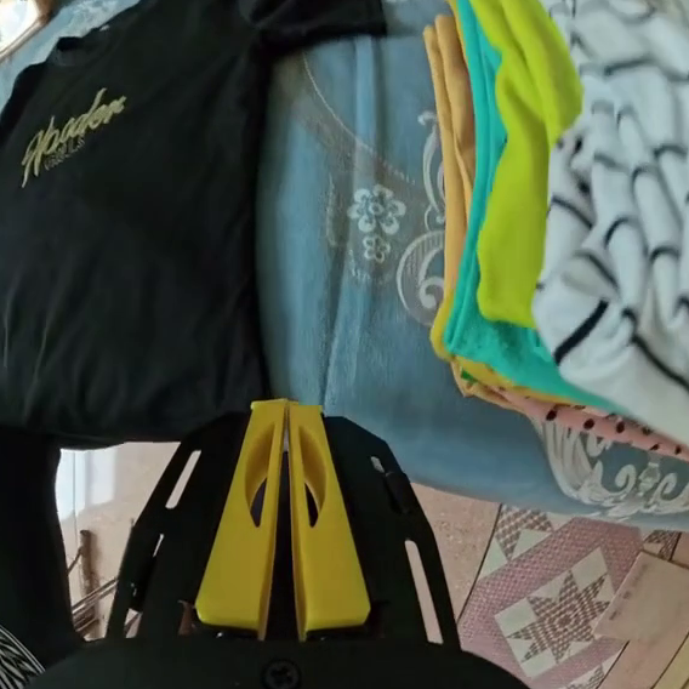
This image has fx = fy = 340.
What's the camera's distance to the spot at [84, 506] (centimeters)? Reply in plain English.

Relative to the camera, the spot at [84, 506] sits at a depth of 95.3 cm.

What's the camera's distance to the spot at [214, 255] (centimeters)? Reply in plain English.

Relative to the camera, the spot at [214, 255] sits at a depth of 26.6 cm.

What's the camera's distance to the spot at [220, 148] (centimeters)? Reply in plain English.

Relative to the camera, the spot at [220, 148] sits at a depth of 28.4 cm.

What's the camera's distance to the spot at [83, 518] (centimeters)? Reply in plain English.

Relative to the camera, the spot at [83, 518] sits at a depth of 94.4 cm.

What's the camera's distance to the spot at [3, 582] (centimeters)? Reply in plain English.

Relative to the camera, the spot at [3, 582] sits at a depth of 20.4 cm.

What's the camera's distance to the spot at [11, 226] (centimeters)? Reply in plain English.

Relative to the camera, the spot at [11, 226] sits at a depth of 33.8 cm.

